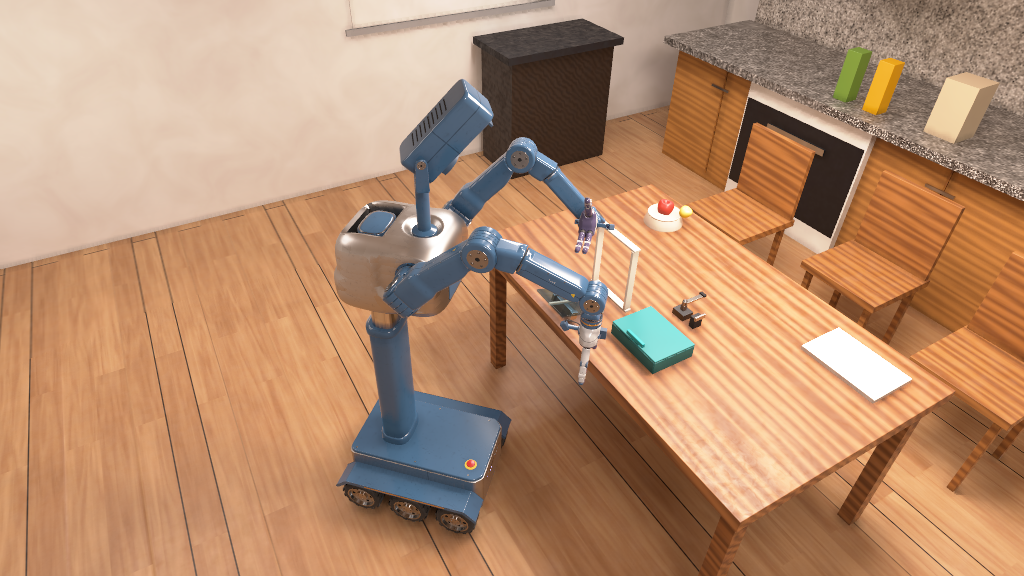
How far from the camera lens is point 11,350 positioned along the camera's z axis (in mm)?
3370

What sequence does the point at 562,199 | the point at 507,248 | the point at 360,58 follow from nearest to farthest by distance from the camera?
the point at 507,248 < the point at 562,199 < the point at 360,58

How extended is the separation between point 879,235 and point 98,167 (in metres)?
4.424

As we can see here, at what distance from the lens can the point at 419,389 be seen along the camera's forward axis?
3.188 meters

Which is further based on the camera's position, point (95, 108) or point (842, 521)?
point (95, 108)

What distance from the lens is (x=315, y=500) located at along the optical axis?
269.5 cm

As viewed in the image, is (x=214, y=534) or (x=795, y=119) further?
(x=795, y=119)

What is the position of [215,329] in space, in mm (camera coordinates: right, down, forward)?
(-1623, 227, 3515)

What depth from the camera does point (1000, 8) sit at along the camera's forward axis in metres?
3.527

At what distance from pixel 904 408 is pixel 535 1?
378.5 cm

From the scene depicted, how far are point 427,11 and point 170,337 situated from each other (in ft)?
8.659

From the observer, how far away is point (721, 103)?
4512 millimetres

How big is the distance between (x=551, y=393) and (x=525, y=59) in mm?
2338

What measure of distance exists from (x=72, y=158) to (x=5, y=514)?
2.108m

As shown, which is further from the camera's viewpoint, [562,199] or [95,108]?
[95,108]

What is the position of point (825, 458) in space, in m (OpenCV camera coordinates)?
(0.950, 0.517, 1.946)

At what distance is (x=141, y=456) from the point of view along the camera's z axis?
9.379 ft

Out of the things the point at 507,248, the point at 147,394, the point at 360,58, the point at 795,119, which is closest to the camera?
the point at 507,248

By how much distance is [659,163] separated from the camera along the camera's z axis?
16.681 feet

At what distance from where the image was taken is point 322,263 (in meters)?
3.998

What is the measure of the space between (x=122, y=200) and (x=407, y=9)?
220.0 centimetres

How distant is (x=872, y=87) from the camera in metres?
3.544

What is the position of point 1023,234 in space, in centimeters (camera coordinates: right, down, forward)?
(247.5, -25.9, 310.8)
